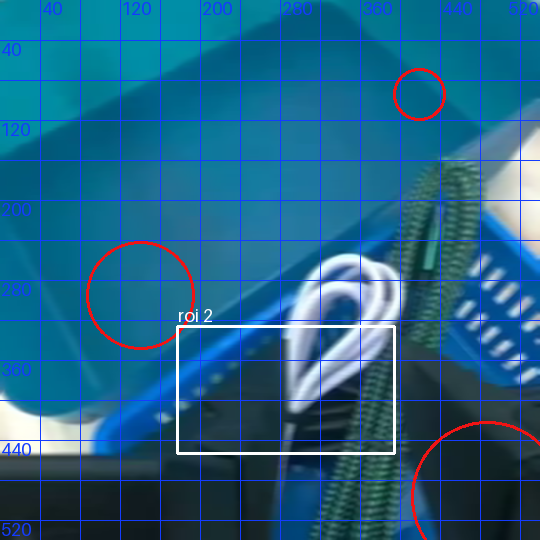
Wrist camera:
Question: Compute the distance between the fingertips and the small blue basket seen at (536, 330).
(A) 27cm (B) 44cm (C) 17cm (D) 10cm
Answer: D

